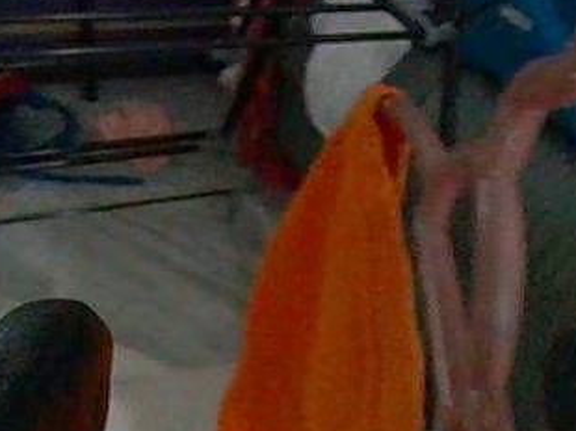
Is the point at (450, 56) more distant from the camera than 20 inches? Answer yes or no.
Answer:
Yes
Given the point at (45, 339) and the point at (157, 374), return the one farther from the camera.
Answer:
point at (157, 374)
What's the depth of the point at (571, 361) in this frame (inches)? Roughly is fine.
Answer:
4
